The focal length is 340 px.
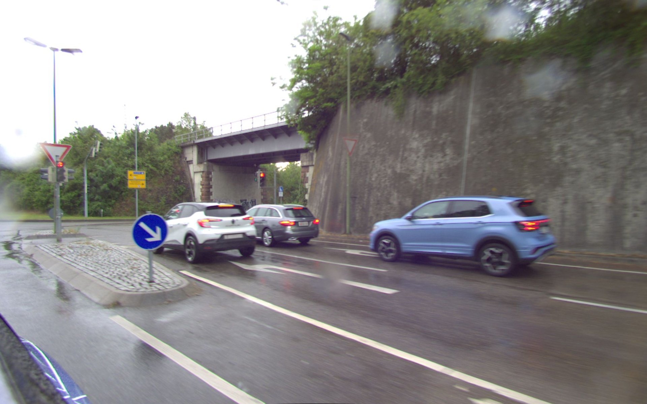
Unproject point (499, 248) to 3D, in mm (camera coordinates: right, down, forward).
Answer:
(3494, 896, 6486)

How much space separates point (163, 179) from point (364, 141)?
32.8 metres

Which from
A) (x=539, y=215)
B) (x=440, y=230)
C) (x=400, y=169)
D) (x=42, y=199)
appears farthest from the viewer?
(x=42, y=199)

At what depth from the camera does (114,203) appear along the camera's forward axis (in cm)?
3538

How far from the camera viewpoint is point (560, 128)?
918 centimetres

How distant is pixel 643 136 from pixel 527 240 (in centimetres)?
478

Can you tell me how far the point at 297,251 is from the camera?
35.1ft

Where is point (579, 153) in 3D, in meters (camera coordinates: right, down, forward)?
(6.81, -1.22, 8.78)

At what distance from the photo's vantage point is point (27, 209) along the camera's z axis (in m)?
36.4

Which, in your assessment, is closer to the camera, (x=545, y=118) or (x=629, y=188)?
(x=629, y=188)

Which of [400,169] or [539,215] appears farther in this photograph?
[400,169]

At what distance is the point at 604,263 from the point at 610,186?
76.0 inches

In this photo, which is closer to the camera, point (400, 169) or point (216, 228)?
point (216, 228)

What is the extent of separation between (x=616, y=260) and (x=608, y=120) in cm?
346

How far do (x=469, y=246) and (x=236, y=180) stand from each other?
38249 millimetres

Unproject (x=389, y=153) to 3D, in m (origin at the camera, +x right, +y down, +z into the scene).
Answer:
(2.75, -1.82, 13.16)

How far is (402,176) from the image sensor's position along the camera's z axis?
12562mm

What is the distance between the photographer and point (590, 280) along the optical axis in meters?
8.21

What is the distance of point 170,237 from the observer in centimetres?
573

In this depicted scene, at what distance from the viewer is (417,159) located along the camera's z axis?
40.1 feet

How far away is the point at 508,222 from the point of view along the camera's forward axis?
21.0ft

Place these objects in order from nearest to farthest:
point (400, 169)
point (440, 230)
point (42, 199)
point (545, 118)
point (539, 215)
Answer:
point (539, 215)
point (440, 230)
point (545, 118)
point (400, 169)
point (42, 199)

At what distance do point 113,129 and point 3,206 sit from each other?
46.4ft
